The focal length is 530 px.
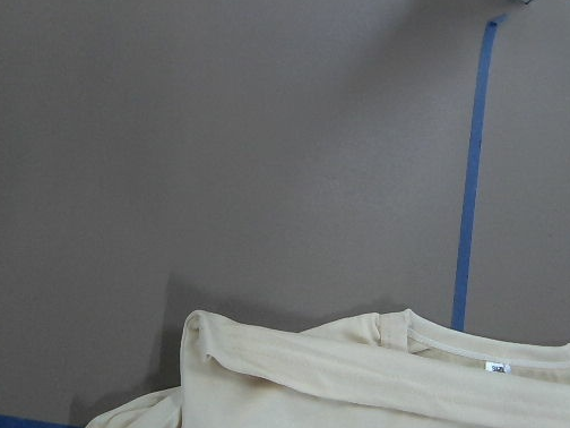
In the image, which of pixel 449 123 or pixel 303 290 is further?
pixel 449 123

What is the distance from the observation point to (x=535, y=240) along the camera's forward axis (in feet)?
1.296

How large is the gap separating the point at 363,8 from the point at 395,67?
49 millimetres

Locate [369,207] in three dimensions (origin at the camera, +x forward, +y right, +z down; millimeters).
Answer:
(355, 57, -4)

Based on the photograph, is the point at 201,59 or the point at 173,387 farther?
the point at 201,59

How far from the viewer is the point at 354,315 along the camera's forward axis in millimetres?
338

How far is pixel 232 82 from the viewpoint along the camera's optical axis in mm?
339

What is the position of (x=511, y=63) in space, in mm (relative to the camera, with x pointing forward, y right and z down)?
(418, 180, -119)

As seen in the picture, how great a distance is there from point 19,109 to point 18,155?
1.07 inches

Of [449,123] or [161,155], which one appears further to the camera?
[449,123]

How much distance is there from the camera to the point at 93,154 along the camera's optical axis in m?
0.303

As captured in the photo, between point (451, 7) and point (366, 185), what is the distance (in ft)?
0.549

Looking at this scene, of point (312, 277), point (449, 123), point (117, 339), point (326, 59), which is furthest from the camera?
point (449, 123)

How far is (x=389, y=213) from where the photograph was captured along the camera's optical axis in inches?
14.15

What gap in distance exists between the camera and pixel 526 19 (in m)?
0.431

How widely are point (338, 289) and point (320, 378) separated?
56 mm

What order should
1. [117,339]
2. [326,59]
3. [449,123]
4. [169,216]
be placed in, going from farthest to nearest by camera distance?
[449,123] > [326,59] > [169,216] > [117,339]

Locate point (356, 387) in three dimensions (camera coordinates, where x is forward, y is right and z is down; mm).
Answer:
(322, 44, 106)

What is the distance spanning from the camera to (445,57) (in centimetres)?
39.8

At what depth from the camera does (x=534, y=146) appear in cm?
41.1

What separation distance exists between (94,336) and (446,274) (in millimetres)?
230

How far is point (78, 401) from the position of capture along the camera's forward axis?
278 mm

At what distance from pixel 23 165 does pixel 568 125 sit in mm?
401
